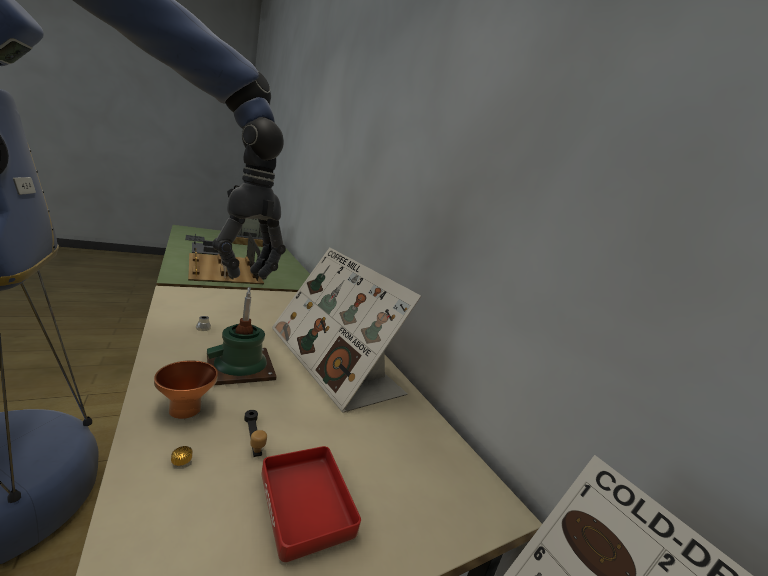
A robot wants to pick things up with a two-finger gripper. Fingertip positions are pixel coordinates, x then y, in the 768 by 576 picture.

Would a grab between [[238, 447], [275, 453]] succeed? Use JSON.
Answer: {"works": true}

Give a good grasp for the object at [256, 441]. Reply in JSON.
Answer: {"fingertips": [[243, 449], [271, 449]]}

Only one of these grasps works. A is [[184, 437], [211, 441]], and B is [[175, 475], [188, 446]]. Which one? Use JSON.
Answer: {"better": "B", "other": "misses"}

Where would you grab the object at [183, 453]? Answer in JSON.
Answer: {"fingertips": [[162, 463], [199, 457]]}

